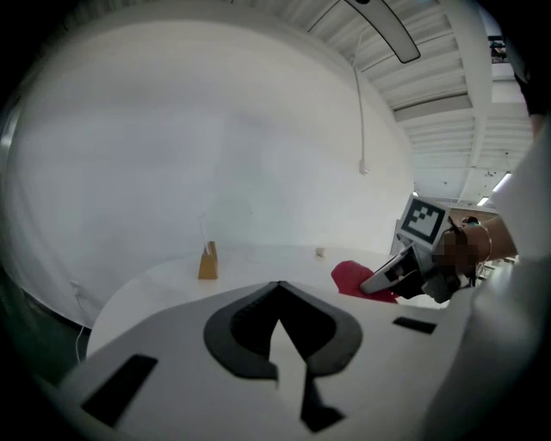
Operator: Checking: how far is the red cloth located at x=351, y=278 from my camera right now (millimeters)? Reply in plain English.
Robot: Along the camera's viewing axis, the red cloth located at x=351, y=278 is 221 millimeters out.
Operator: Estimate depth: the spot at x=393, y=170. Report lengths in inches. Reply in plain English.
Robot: Measured from the camera, the spot at x=393, y=170 is 40.1 inches away.
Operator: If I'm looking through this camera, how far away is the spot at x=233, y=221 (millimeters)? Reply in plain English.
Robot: The camera sees the spot at x=233, y=221 at a depth of 500 millimeters.
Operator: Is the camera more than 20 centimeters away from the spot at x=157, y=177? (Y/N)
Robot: Y.
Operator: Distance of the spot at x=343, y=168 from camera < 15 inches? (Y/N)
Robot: N.
